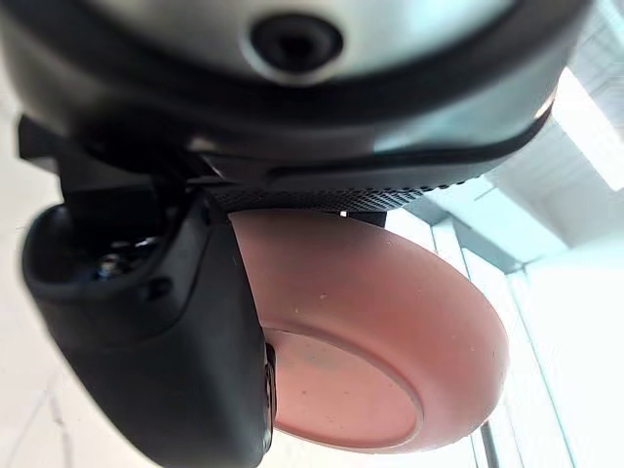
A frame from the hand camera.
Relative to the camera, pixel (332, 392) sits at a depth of 16 centimeters.
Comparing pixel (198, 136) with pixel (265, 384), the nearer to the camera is pixel (198, 136).
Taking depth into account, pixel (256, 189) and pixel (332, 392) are 13 centimeters apart.
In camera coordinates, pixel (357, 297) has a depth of 10 centimeters.
